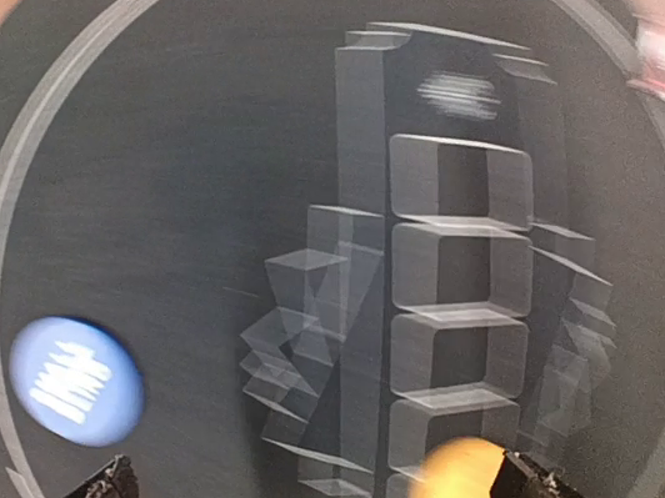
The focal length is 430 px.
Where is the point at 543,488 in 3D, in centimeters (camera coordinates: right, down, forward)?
(4.5, 4.9, 7.1)

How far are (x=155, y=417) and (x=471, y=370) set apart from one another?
0.130m

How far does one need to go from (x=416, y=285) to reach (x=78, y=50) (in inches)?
6.60

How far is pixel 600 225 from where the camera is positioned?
0.185 meters

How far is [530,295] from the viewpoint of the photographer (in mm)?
176

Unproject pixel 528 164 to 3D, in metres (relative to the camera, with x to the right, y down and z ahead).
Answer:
(0.088, -0.039, 0.176)

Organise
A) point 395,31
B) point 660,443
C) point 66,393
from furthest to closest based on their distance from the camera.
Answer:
1. point 660,443
2. point 395,31
3. point 66,393

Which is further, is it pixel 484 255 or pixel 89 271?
pixel 484 255

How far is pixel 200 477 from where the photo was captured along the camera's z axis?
5.78 inches

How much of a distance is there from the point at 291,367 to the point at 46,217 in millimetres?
111

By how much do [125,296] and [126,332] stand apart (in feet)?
0.045

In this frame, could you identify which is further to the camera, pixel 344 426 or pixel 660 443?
pixel 660 443

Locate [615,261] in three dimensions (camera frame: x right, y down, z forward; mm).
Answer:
(148, 5, 188)

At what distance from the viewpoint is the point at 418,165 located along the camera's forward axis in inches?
6.48

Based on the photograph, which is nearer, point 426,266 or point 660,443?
point 426,266

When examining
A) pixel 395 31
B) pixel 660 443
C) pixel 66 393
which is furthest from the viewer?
pixel 660 443

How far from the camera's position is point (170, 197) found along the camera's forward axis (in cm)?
14.6

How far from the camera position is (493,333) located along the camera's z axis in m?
0.172

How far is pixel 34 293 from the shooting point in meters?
0.134

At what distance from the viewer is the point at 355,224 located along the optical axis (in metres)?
0.159

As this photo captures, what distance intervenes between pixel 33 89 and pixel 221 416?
0.152 m

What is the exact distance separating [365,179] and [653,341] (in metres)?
0.196

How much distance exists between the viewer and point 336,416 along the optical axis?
0.518 feet
